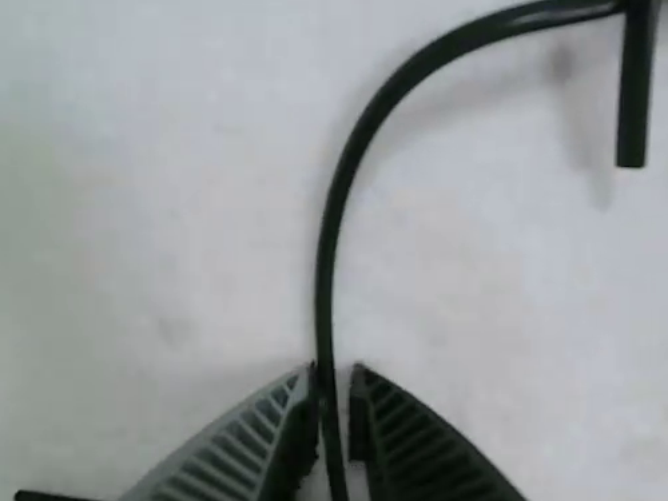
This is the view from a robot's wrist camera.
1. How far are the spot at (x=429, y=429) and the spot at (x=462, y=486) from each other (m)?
~0.014m.
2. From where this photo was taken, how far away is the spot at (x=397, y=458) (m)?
~0.099m.
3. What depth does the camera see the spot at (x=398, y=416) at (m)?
~0.109m.
